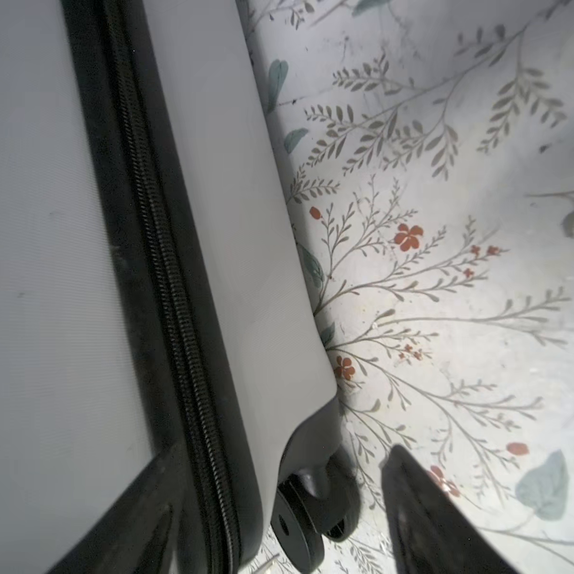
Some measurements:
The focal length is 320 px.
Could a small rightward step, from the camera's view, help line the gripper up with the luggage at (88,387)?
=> No.
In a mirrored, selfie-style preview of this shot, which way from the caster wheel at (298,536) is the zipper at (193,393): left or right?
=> Right.
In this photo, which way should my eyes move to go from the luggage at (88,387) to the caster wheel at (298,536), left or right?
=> Right.
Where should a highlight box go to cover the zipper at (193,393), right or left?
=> Left.
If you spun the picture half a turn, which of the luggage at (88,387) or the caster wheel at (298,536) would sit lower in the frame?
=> The luggage.
